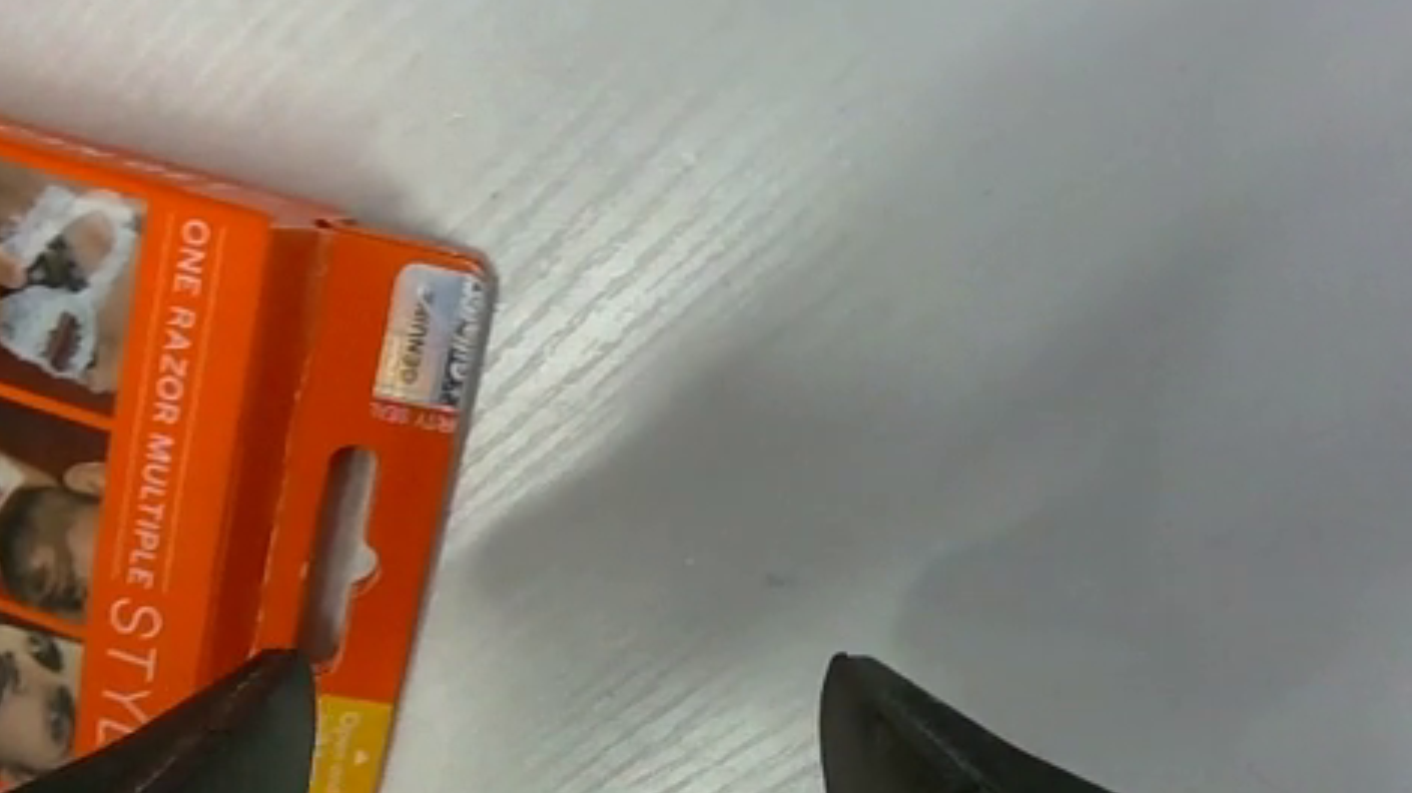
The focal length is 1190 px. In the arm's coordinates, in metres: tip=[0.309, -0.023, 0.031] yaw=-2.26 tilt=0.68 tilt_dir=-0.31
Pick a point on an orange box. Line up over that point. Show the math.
Orange box: at (10, 428)
Going straight down, the gripper lands at: (599, 598)
Gap right in the picture ≈ -0.078 m
Gap up in the picture ≈ 0.025 m
Picture right, in the arm's axes = (cos(yaw), sin(yaw)) = (cos(-2.26), sin(-2.26)) = (-0.636, -0.772)
Picture up, in the arm's axes = (-sin(yaw), cos(yaw)) = (0.772, -0.636)
Move = gap right × picture right + gap up × picture up = -0.078 × (-0.636, -0.772) + 0.025 × (0.772, -0.636) = (0.069, 0.044) m
New position = tip + move = (0.309, -0.023) + (0.069, 0.044) = (0.378, 0.021) m
Distance to move = √(0.069² + 0.044²) = 0.082 m
Already lined up (within 0.02 m)? 0.082 ≥ 0.02, so no
